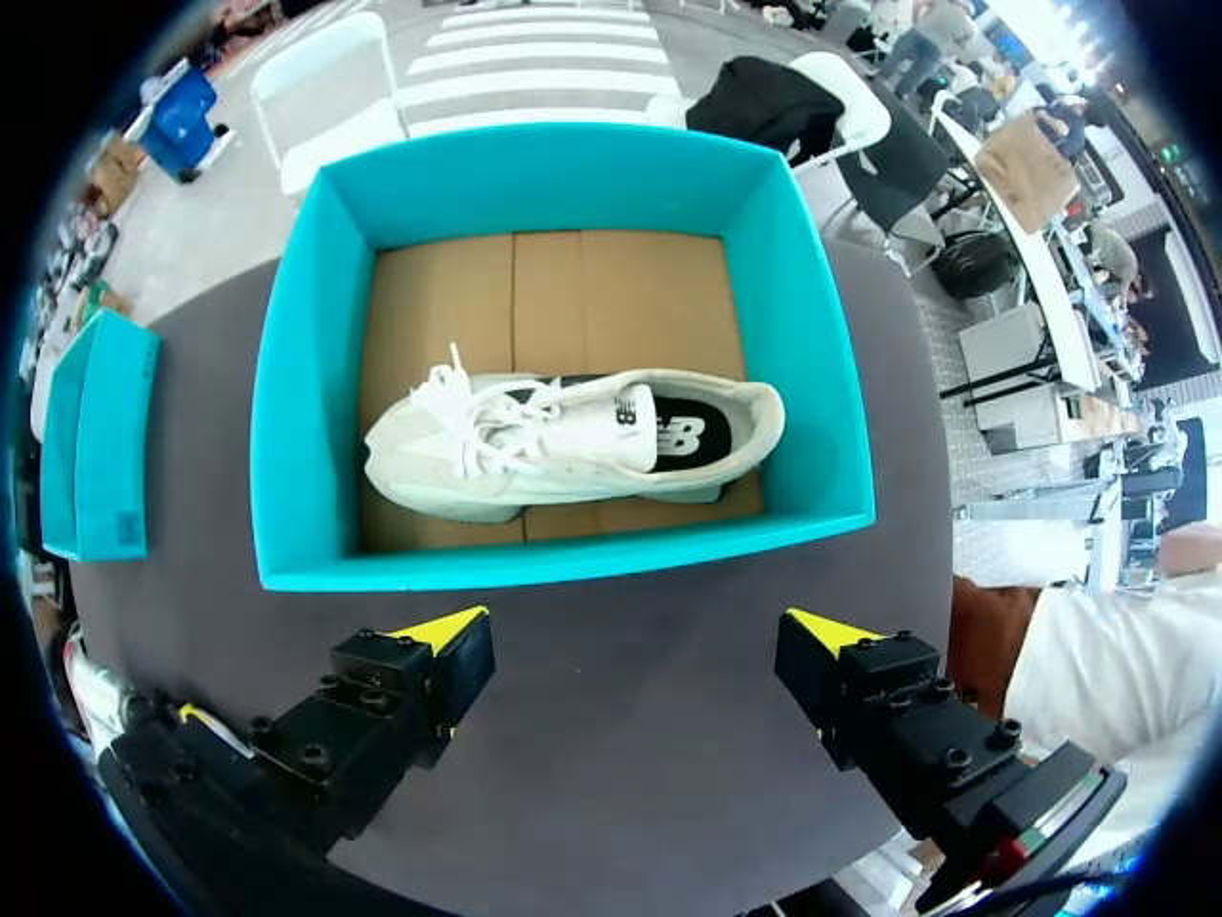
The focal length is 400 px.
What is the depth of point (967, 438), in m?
1.441
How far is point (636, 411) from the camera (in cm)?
22.8
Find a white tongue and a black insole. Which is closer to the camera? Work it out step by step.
White tongue: at (608, 428), depth ≈ 22.7 cm
Black insole: at (694, 430), depth ≈ 27.7 cm
Depths: 22.7 < 27.7
Closer: white tongue
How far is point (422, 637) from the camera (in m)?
0.083
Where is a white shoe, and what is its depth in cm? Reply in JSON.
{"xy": [472, 449], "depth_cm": 22.3}
